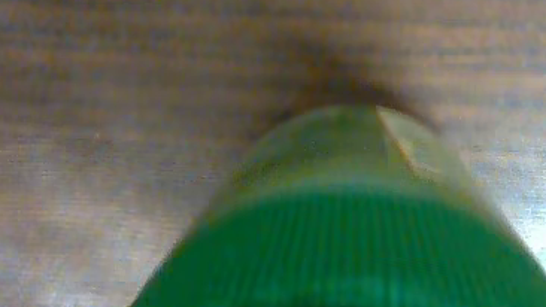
The 3D distance between pixel (454, 122) and pixel (184, 15) comes to 7.2 centimeters.
The 3D distance between pixel (522, 102) and pixel (373, 69) comes to 3.9 centimeters.
The 3D distance between pixel (191, 75) and pixel (479, 112) comes to 7.3 centimeters.
The camera is separated from pixel (373, 69) by 11.8 centimeters.
Pixel (454, 122) appears at a camera distance of 11.7 centimeters.
Looking through the camera, pixel (479, 112) is about 11.6 centimeters away.
